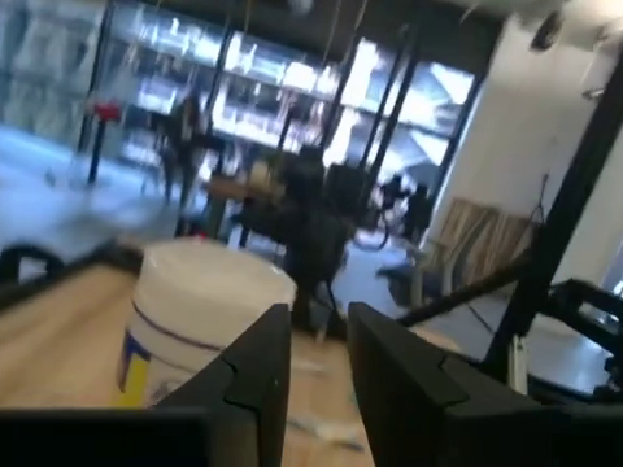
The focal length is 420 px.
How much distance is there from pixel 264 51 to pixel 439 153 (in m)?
1.750

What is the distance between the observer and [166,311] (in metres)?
0.247

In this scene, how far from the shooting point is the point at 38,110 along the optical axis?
409.3 centimetres

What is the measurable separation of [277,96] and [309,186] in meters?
3.327

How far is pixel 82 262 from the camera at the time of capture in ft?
2.213

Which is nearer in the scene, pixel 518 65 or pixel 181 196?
pixel 518 65

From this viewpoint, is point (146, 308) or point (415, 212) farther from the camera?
point (415, 212)

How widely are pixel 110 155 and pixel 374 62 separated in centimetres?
267.7

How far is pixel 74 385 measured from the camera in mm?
425

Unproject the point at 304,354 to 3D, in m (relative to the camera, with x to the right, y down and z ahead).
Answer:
(-0.012, 0.187, 0.645)

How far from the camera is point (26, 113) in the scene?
13.467ft

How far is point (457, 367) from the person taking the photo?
0.233 feet

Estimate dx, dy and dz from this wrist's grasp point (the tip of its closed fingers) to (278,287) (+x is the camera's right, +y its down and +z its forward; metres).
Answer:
(-0.026, 0.016, 0.171)

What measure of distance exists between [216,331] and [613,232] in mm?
3694

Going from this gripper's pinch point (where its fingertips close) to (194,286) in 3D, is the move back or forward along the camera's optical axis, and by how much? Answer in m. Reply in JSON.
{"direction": "forward", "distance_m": 0.135}

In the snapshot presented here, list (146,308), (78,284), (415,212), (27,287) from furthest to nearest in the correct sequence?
(415,212) > (78,284) > (27,287) > (146,308)

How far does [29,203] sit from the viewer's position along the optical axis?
329.7 centimetres

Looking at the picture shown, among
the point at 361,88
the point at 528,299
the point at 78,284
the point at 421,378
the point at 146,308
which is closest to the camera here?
the point at 421,378

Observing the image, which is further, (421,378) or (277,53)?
(277,53)

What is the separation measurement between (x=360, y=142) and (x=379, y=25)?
0.938 meters

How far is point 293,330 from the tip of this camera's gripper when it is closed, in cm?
62.1

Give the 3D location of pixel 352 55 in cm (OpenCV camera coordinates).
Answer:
(33.6, -149.5, 355.3)

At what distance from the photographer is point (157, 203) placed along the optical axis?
4098mm

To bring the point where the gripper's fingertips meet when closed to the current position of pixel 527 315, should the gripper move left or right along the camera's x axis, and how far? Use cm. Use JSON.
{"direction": "right", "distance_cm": 35.7}

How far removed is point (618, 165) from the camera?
3124 mm

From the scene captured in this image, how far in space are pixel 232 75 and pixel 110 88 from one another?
4.190ft

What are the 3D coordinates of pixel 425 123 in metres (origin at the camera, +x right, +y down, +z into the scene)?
(0.914, -0.890, 3.481)
